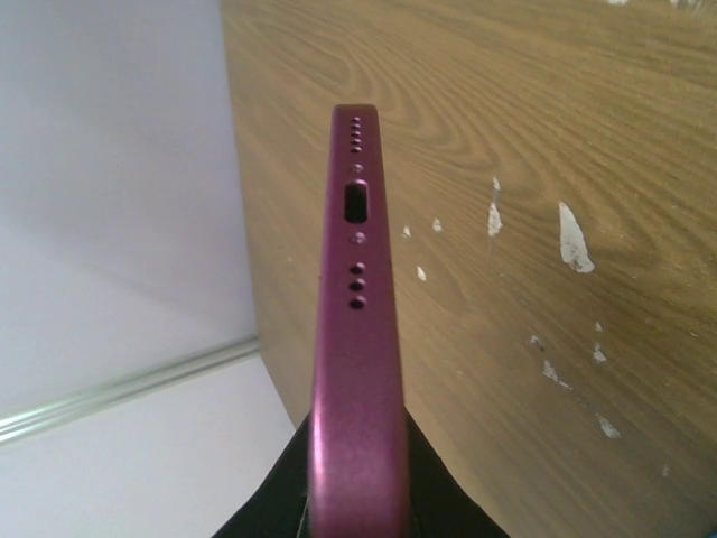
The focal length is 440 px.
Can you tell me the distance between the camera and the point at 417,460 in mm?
67

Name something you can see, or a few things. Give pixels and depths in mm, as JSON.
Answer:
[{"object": "phone", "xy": [356, 337], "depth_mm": 63}]

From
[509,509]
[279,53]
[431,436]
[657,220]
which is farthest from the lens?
[279,53]

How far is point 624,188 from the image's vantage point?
0.119 meters

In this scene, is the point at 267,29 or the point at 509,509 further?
the point at 267,29

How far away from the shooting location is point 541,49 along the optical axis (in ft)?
0.427

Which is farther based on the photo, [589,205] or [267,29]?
[267,29]

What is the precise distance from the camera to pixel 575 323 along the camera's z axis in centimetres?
14.5

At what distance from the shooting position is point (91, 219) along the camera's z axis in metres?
0.533

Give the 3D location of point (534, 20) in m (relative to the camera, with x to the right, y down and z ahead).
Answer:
(0.053, -0.075, 0.129)

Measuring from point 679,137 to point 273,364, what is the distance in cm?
58.7

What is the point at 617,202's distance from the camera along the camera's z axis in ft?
0.400

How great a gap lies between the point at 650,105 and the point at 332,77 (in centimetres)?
18.2

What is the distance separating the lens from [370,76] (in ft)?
0.707

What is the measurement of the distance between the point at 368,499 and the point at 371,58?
0.206 metres

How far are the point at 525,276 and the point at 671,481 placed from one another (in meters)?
0.075

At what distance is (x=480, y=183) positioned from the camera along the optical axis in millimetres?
168

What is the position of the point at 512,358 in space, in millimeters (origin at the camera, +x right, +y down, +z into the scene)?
(63, 34, 178)
